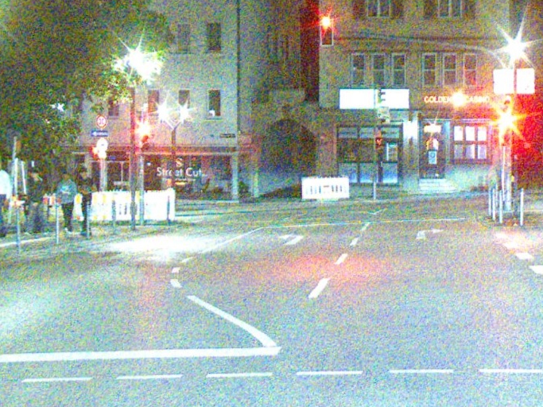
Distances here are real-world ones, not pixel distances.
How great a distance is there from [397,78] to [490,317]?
50.4 metres

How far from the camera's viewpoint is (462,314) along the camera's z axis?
45.3 ft

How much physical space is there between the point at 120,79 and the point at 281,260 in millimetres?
13258

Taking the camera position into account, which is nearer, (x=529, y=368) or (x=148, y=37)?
(x=529, y=368)

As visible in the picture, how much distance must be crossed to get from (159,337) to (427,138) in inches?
2066

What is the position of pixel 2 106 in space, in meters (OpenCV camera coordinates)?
(-6.89, -2.41, 34.41)

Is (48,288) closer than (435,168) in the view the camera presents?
Yes

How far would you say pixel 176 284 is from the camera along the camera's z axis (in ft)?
62.5

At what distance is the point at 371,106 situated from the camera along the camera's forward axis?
63041 millimetres

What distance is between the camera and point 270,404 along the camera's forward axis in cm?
867

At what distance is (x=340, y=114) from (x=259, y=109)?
4147 mm

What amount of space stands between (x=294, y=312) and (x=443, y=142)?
50127 millimetres

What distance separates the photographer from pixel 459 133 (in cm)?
6395

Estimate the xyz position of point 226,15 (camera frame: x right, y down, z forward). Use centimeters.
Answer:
(-216, -865, 6259)

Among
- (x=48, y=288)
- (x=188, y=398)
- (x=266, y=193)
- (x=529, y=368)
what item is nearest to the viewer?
(x=188, y=398)

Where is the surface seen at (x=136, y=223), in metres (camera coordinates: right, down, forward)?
(-4.04, 0.58, 39.74)

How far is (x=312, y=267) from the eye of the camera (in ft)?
72.1

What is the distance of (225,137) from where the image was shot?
6289 cm

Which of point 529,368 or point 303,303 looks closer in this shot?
point 529,368

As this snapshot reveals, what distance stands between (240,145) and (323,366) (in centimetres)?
5261

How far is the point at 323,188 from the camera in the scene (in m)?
61.2

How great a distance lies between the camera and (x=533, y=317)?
13.2 metres

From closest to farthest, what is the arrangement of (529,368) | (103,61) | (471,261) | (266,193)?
1. (529,368)
2. (471,261)
3. (103,61)
4. (266,193)
